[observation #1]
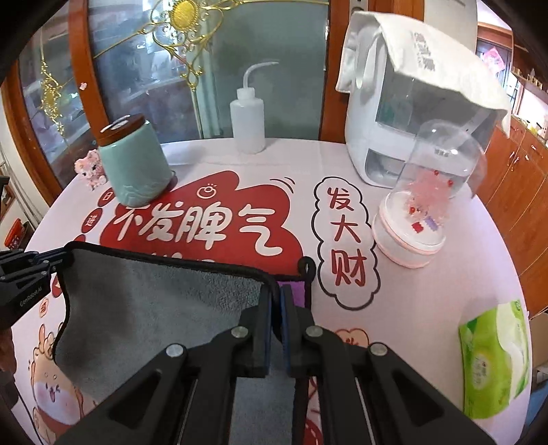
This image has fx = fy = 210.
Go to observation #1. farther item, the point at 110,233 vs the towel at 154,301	the point at 110,233
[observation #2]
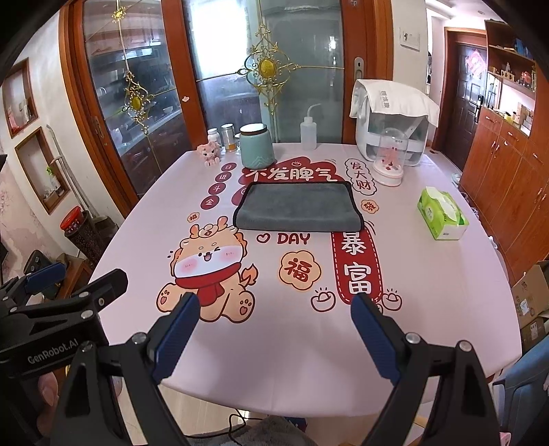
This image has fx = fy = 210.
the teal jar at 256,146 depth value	61.3 centimetres
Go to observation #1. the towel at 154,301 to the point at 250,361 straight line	13.8 centimetres
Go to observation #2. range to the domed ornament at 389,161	54.0 centimetres
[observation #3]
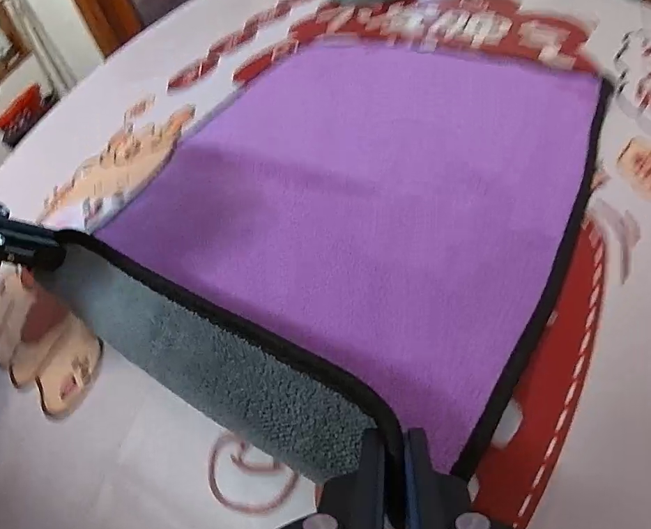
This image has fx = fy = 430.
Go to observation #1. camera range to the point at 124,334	14.9 centimetres
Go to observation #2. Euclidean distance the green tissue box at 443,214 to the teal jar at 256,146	56.1 centimetres
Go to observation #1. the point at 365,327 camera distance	18.7 centimetres
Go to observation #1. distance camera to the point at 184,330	14.7 centimetres
